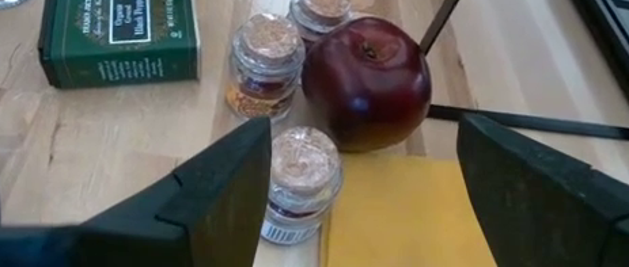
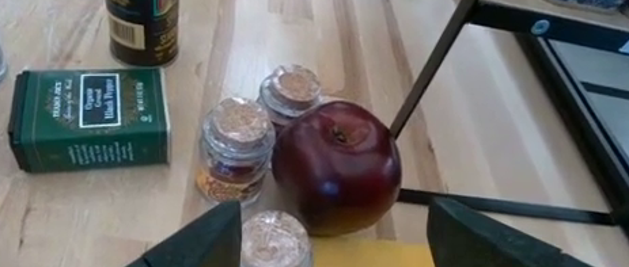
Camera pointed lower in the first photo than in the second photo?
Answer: yes
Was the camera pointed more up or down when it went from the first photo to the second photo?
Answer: up
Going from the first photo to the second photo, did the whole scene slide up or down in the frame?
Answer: down
